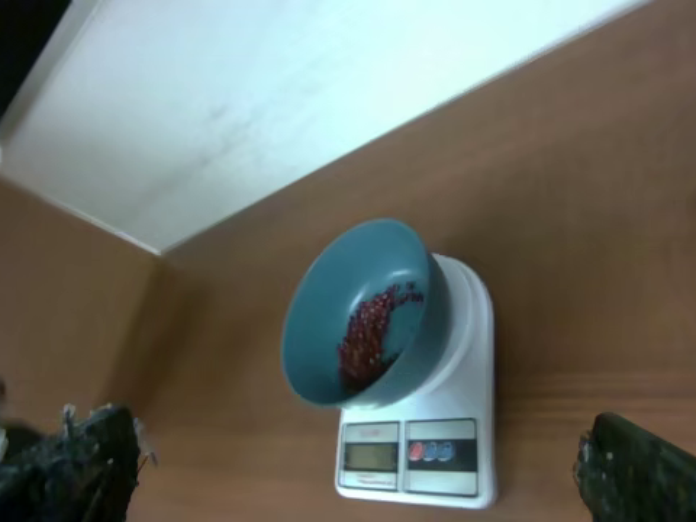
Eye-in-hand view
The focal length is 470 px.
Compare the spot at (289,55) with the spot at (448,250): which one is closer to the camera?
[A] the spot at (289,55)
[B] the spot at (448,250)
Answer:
[B] the spot at (448,250)
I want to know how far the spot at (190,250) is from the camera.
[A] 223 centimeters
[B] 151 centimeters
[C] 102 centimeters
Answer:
[C] 102 centimeters
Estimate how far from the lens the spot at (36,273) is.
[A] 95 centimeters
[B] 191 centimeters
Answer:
[A] 95 centimeters
